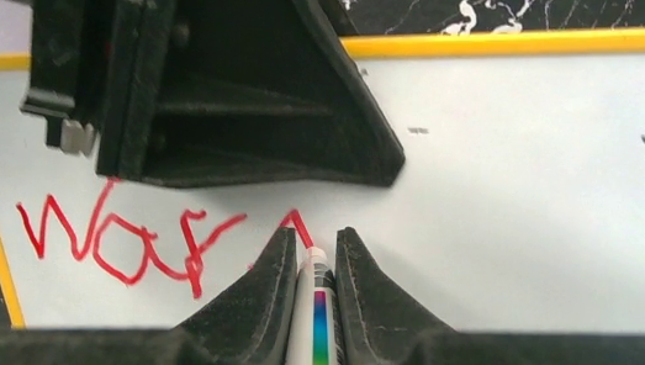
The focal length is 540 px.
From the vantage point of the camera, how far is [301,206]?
0.555 ft

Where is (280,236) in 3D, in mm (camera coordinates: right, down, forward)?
(-11, 14, 137)

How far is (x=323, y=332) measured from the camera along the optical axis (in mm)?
99

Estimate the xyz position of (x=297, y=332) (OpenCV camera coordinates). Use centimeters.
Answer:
(-0.5, 2.7, 9.8)

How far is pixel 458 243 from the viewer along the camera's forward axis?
0.166 metres

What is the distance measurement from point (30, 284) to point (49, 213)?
0.029 m

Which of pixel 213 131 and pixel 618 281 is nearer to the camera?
pixel 213 131

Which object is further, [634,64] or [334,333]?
[634,64]

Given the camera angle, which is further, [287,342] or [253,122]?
[253,122]

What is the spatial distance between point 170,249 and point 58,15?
9.2cm

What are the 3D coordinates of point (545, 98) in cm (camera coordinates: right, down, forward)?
(6.3, -2.4, 14.9)

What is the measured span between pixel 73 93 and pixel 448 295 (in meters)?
0.122

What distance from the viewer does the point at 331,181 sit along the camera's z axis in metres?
0.158

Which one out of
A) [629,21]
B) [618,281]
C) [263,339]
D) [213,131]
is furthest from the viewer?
[629,21]

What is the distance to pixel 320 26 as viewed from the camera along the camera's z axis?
123mm

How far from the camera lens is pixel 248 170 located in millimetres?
145

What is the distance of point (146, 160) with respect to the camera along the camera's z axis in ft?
0.417

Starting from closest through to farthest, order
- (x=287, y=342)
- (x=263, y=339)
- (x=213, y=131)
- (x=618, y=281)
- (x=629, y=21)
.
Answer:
(x=263, y=339), (x=287, y=342), (x=213, y=131), (x=618, y=281), (x=629, y=21)

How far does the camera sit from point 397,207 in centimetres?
16.6

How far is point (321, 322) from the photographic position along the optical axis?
10.2cm

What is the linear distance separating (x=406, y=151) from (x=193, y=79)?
6.8 centimetres

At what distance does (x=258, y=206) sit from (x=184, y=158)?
39mm

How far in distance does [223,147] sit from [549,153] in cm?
9.3
